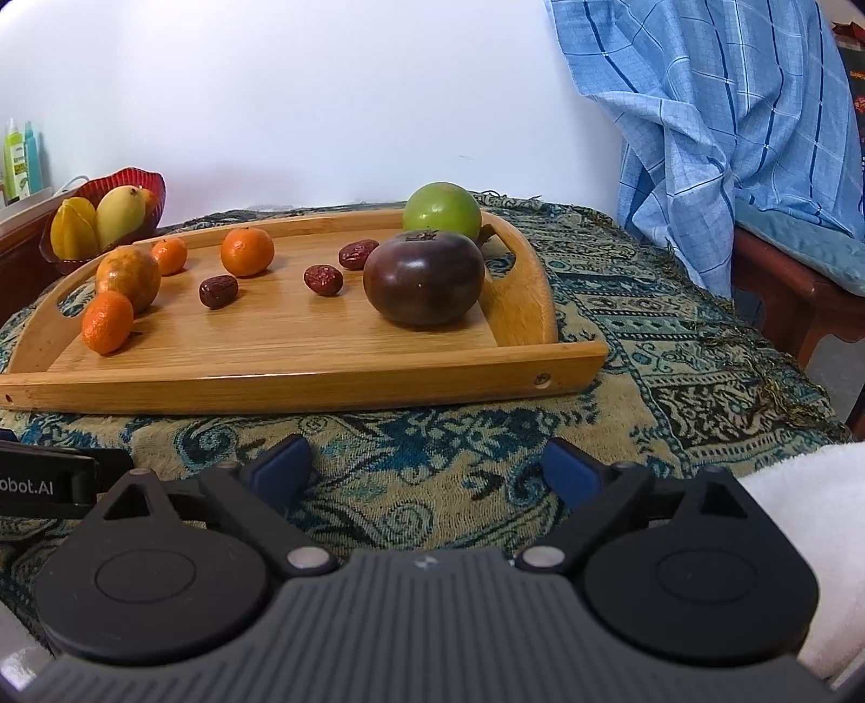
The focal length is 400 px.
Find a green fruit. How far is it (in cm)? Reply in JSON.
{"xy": [442, 211], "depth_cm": 26.8}
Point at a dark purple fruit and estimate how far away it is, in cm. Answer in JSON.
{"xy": [423, 279], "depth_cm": 19.5}
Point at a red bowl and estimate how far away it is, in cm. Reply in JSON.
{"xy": [157, 184], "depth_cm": 46.1}
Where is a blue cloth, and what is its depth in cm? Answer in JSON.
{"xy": [719, 119], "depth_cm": 45.4}
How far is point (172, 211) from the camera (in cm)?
61.7
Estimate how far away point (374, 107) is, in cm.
57.1
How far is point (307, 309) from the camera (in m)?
0.237
